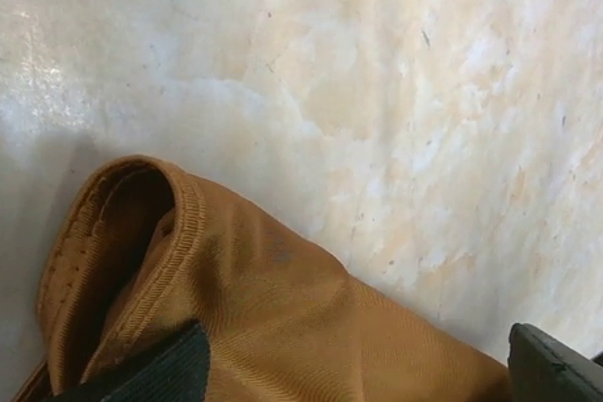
Question: Are the gripper fingertips closer than 0.02 m to the cloth near [342, 377]? True or false?
Answer: false

